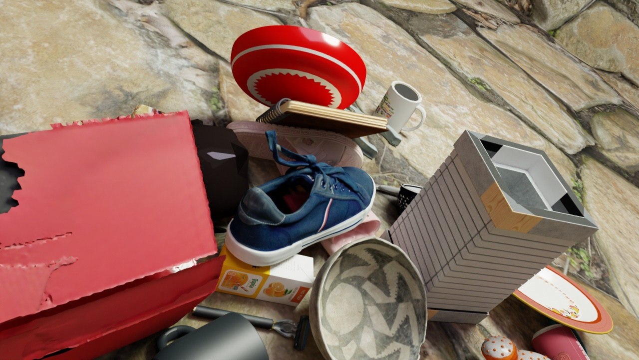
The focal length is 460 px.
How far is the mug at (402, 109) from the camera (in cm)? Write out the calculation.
Opposite edges: (383, 96), (424, 121)
Actual size across the line of sight: about 10.5 cm
Size in the image = sqrt((424 - 383)^2 + (121 - 96)^2) = 48 px
Distance from the camera = focal length * actual size / size in the image = 460 * 10.5 / 48 = 100.6 cm
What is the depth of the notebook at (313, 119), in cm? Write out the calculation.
Opposite edges: (268, 109), (387, 130)
Actual size across the line of sight: about 19.8 cm
Size in the image = sqrt((387 - 268)^2 + (130 - 109)^2) = 121 px
Distance from the camera = focal length * actual size / size in the image = 460 * 19.8 / 121 = 75.3 cm
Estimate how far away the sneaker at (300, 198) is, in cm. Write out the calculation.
Opposite edges: (309, 154), (264, 266)
Actual size across the line of sight: about 16.5 cm
Size in the image = sqrt((309 - 264)^2 + (266 - 154)^2) = 121 px
Distance from the camera = focal length * actual size / size in the image = 460 * 16.5 / 121 = 62.7 cm
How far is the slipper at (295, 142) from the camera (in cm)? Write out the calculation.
Opposite edges: (237, 137), (363, 154)
Actual size across the line of sight: about 20.6 cm
Size in the image = sqrt((363 - 237)^2 + (154 - 137)^2) = 127 px
Distance from the camera = focal length * actual size / size in the image = 460 * 20.6 / 127 = 74.6 cm
